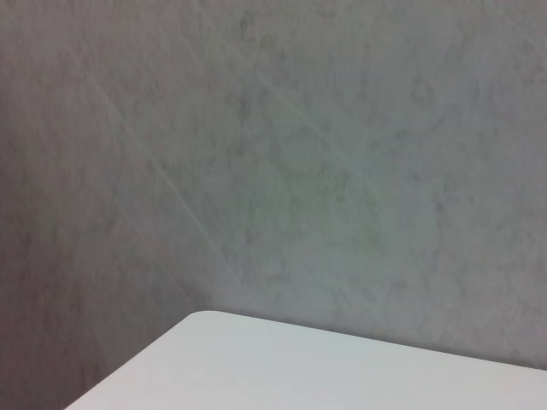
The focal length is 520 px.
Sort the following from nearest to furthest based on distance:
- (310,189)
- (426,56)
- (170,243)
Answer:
(426,56)
(310,189)
(170,243)

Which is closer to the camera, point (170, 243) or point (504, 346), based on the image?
point (504, 346)

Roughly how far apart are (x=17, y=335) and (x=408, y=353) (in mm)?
535

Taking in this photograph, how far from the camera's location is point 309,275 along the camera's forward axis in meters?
0.579

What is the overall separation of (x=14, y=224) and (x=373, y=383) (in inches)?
20.23

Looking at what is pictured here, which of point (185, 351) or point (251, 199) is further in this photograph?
point (251, 199)

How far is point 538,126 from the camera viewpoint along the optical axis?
1.605ft

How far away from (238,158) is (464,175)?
0.788ft

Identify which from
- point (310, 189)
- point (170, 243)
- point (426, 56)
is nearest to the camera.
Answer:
point (426, 56)

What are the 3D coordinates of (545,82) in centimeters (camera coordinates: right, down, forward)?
(25.5, -11.5, 48.3)

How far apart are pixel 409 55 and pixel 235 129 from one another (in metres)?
0.199

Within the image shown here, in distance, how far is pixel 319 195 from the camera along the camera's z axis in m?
0.564

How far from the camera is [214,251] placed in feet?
2.022

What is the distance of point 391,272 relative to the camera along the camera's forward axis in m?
0.549

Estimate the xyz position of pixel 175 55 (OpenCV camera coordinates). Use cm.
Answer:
(-10.5, -17.3, 59.8)

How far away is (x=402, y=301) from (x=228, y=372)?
19.9cm

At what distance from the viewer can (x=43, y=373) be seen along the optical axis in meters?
0.734

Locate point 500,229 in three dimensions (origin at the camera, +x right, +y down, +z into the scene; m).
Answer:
(0.226, 0.021, 0.512)

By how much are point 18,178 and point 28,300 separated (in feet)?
0.550

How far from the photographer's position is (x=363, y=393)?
0.453m

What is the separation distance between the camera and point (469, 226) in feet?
1.705

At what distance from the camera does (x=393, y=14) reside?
51.7 cm
